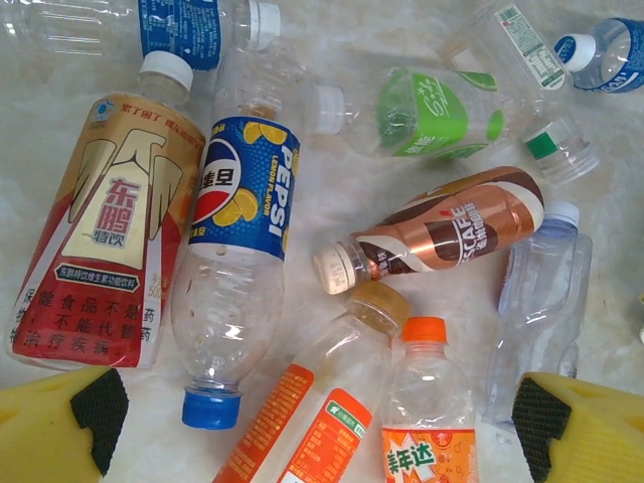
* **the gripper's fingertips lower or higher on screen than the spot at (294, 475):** higher
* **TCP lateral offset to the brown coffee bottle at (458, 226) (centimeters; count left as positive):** -9.2
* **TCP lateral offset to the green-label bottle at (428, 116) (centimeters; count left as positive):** -7.5
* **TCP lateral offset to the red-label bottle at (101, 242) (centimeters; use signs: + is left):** 10.3
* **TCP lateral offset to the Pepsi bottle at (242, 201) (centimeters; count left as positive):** 4.2
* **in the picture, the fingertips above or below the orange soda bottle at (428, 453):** above
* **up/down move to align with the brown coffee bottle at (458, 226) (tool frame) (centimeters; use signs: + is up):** -3.1
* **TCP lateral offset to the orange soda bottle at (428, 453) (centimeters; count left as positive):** -6.4
